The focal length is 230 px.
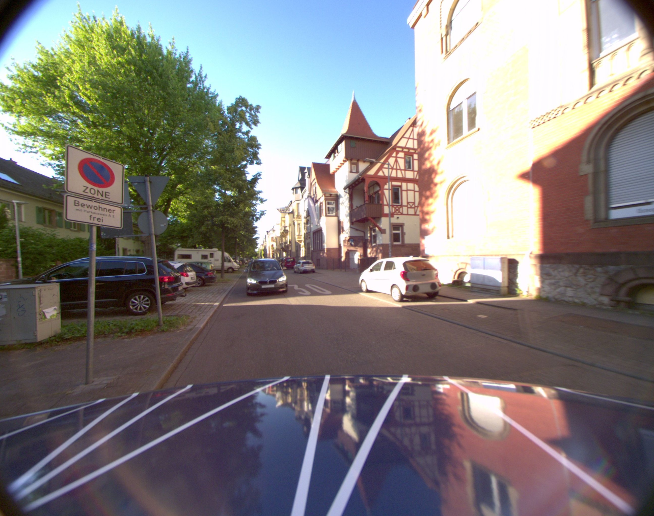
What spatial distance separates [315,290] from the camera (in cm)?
1204

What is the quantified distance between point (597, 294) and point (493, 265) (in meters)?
2.43

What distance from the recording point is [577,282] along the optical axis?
19.5ft

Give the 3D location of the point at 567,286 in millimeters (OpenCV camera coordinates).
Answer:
(6392, 697, 6147)

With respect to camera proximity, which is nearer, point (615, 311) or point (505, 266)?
point (615, 311)

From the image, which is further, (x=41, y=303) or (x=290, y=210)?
(x=290, y=210)

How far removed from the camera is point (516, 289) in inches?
296

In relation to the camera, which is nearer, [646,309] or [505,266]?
[646,309]

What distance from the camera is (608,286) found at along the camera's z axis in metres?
5.41

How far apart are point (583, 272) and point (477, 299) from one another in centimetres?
262

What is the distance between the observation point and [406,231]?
22695mm

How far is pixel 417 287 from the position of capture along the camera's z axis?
7.33 m

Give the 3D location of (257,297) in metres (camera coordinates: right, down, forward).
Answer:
(-3.13, 1.64, 10.20)

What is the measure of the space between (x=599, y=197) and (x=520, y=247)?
2176 mm

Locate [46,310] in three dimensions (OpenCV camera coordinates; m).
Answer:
(-5.35, 0.95, 4.35)

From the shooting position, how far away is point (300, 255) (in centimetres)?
4166

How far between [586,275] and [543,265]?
3.01 feet

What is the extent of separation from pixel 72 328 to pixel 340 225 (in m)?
24.1

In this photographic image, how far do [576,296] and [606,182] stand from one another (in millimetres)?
2867

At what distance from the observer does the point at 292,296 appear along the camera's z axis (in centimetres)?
1009

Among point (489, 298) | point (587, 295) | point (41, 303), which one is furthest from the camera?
point (489, 298)

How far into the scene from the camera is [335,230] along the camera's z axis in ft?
90.6

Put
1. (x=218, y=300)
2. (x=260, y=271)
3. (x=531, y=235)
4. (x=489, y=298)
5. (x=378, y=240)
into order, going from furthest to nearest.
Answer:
(x=378, y=240)
(x=260, y=271)
(x=218, y=300)
(x=489, y=298)
(x=531, y=235)
